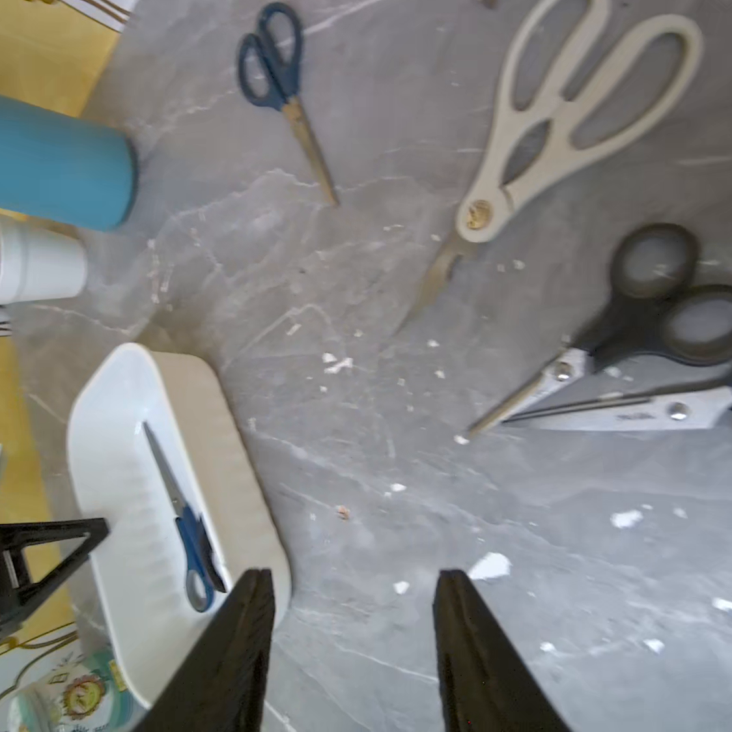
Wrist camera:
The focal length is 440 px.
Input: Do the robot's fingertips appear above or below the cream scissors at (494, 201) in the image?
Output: below
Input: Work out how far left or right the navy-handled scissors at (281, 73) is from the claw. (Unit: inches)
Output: left: 2.0
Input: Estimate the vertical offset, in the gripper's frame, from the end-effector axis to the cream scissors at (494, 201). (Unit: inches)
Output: up: 1.7
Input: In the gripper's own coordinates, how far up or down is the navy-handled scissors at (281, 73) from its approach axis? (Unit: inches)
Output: up: 4.3
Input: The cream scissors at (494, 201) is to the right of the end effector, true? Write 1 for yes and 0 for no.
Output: 1
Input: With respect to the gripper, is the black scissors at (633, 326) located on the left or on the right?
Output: right
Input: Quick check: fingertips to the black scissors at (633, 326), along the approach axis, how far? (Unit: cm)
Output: 12.7
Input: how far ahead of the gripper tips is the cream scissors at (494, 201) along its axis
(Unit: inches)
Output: 7.5
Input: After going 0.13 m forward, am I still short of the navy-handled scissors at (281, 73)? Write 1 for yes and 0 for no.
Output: 1
